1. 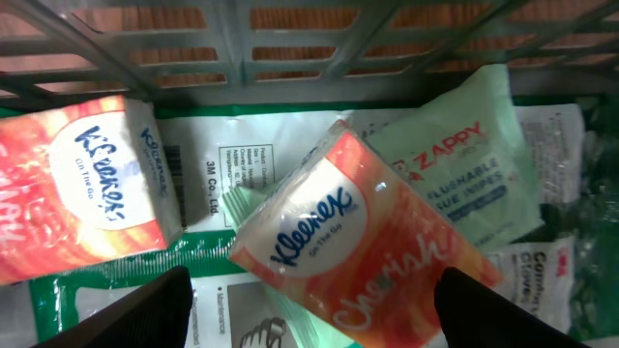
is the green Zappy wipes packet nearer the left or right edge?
Right.
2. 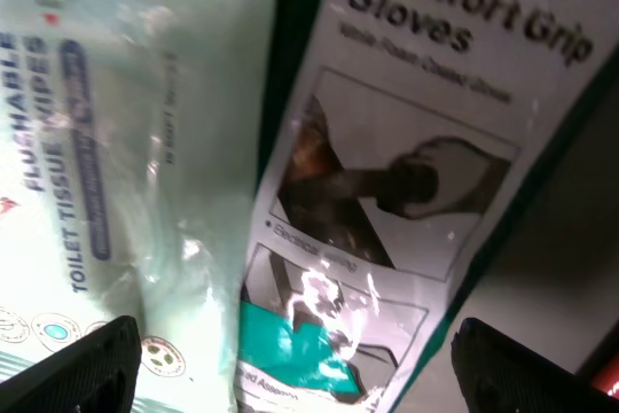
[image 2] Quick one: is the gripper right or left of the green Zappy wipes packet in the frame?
Right.
